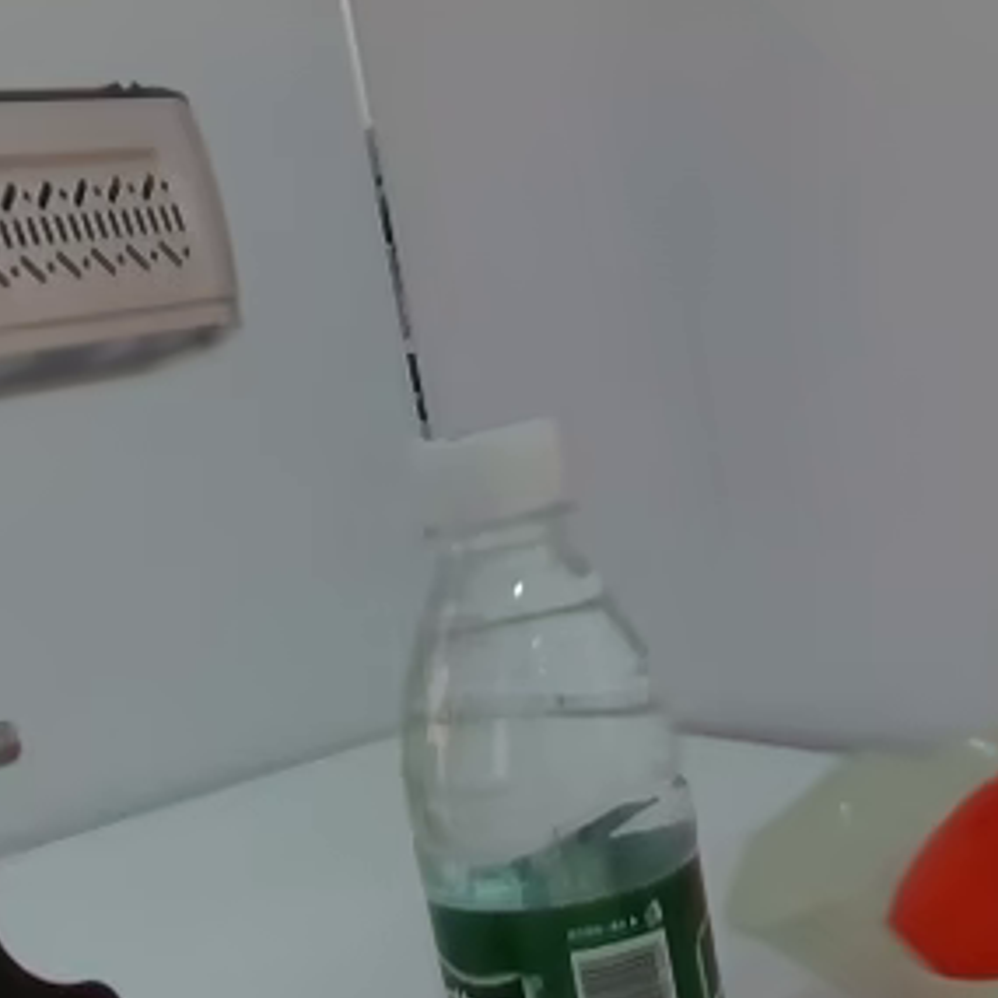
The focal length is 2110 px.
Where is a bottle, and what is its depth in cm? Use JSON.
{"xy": [576, 894], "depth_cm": 43.3}
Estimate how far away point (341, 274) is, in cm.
98.4
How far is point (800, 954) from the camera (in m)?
0.494
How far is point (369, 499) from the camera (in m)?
1.007
